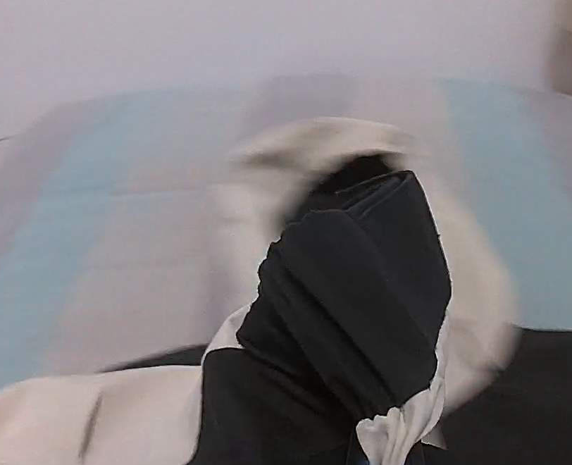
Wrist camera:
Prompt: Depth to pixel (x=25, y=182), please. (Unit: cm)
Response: It's roughly 57 cm from the lens.

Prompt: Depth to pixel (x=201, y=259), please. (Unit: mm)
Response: The camera is 423 mm from pixel (x=201, y=259).

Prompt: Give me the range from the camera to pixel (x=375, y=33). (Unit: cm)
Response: Roughly 69 cm.

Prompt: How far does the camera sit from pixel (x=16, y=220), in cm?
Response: It's about 51 cm away.

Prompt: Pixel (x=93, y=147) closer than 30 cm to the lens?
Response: no

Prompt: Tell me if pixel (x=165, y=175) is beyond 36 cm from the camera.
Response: yes

